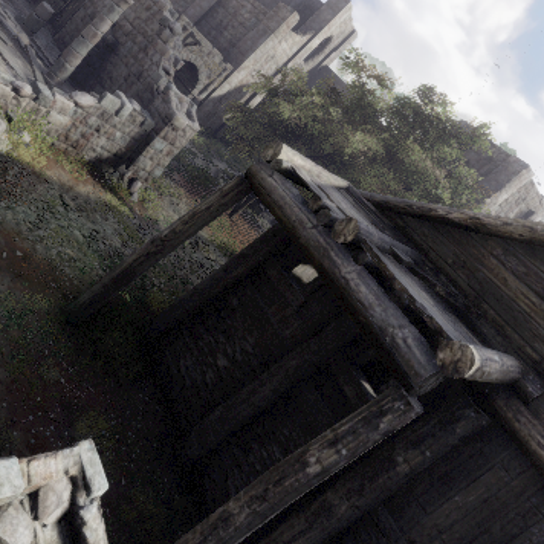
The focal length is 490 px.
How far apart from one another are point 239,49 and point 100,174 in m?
19.4

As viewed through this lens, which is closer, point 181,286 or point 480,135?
point 181,286

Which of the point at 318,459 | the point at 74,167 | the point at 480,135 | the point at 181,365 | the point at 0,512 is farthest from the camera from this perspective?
the point at 480,135

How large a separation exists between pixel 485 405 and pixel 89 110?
1213 cm

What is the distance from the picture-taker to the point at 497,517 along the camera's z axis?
24.8ft

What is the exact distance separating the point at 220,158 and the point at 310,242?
25.6 meters

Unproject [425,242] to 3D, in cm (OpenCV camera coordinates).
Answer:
(273, -63, 927)

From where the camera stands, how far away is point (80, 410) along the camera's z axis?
8444mm

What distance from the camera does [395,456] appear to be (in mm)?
7991

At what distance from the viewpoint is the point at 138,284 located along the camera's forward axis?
12.6 meters

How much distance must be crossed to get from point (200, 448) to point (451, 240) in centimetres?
582

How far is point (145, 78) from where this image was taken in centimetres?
1659

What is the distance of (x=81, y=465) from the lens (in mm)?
4767

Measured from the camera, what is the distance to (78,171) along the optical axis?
46.1ft

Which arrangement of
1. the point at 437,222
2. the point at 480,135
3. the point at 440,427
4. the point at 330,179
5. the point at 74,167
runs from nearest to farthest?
the point at 440,427, the point at 437,222, the point at 330,179, the point at 74,167, the point at 480,135

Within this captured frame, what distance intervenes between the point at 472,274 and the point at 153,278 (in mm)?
7908

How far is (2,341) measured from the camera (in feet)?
26.0

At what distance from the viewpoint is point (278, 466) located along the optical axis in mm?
6704

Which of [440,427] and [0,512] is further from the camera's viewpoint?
[440,427]

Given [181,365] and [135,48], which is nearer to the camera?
[181,365]

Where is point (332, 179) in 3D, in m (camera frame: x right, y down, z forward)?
(1.18, -1.92, 9.87)

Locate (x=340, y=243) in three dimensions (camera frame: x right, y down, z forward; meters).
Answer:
(0.99, -0.48, 7.55)

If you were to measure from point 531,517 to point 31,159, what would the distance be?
12.2 metres
